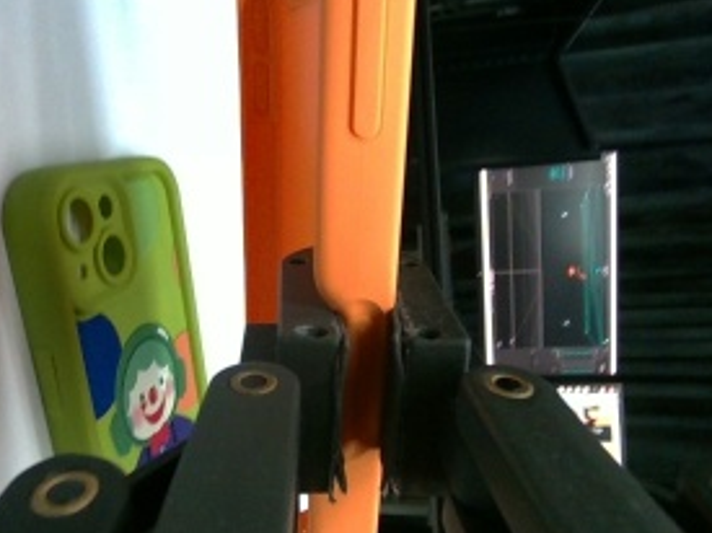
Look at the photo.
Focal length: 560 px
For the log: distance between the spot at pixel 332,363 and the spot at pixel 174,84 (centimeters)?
~19.7 cm.

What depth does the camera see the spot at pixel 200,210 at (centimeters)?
~25.2 cm.

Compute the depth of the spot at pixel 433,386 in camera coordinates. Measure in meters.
~0.075 m.

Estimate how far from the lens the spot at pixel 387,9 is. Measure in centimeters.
~6.8 cm.

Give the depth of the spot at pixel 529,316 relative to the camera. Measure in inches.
~53.2 in.

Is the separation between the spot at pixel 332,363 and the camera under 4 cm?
No.

